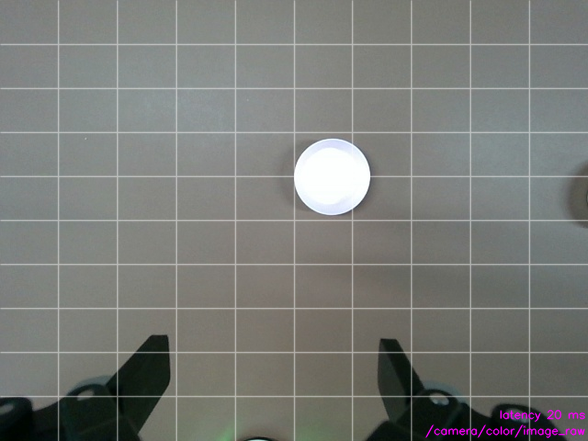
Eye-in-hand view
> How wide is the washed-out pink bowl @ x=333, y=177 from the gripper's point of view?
124 mm
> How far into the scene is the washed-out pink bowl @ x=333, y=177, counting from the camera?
591 mm
